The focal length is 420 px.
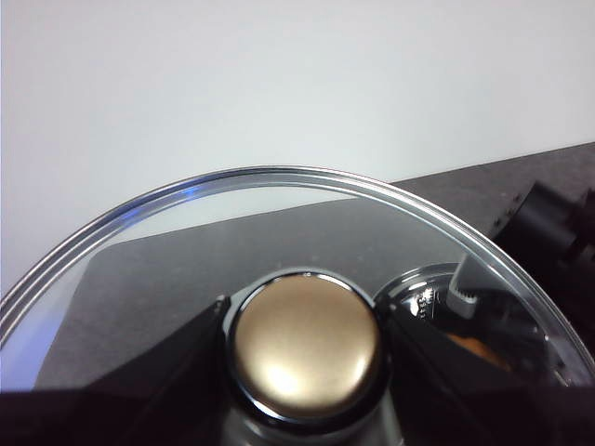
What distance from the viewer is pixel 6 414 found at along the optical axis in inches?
2.12

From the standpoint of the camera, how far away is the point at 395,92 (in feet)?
2.610

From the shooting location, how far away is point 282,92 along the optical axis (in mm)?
760

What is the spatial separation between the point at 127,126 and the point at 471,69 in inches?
25.17

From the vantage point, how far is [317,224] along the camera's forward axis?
0.833 metres

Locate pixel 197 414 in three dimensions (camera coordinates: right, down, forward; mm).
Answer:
(-24, 44, 96)

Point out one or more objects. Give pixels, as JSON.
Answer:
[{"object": "glass lid", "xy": [280, 174]}]

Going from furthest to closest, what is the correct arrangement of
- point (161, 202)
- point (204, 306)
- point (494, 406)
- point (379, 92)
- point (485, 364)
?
point (379, 92) > point (204, 306) > point (161, 202) > point (485, 364) > point (494, 406)

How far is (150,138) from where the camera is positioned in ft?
2.510

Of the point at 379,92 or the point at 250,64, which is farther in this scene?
the point at 379,92

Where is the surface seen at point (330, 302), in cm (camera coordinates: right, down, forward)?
(0.7, 2.0, 10.8)

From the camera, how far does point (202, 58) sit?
70.8 centimetres

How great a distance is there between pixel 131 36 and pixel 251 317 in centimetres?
70.3

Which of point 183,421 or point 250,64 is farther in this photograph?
point 250,64

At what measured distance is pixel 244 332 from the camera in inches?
4.09

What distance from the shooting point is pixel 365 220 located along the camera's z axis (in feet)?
2.681

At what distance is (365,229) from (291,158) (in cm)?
20.2

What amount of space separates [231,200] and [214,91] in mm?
223
